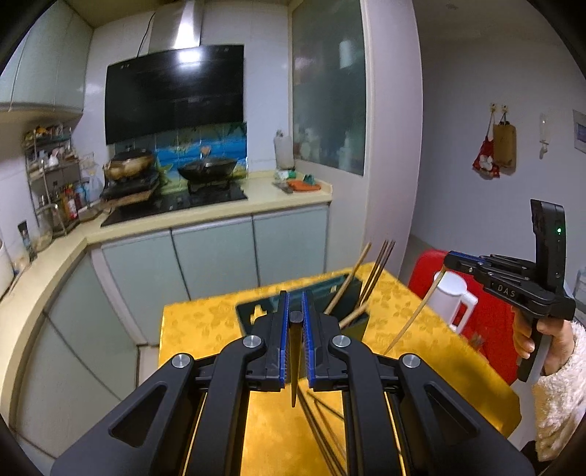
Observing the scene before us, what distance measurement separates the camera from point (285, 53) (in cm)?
112.7

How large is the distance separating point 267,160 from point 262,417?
1.431m

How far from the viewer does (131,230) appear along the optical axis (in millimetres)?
774

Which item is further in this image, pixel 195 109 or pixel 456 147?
pixel 456 147

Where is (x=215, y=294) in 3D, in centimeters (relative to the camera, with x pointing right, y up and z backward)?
(-38.4, -25.7, -106.8)

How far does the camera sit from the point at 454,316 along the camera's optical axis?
24.35 inches

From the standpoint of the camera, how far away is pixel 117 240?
763 millimetres

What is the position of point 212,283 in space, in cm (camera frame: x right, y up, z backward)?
(-38.8, -19.7, -103.4)

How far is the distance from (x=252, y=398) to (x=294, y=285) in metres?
0.339

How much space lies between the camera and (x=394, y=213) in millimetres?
923

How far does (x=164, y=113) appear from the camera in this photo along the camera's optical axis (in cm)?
94.7

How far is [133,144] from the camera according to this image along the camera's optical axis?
1035mm

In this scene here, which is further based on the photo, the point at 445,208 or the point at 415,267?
the point at 445,208

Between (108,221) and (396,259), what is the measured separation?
1442 mm

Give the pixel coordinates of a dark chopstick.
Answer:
(294,361)

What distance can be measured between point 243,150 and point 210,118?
32.6 centimetres

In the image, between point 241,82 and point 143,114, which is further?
point 241,82

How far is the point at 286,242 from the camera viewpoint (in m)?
1.098
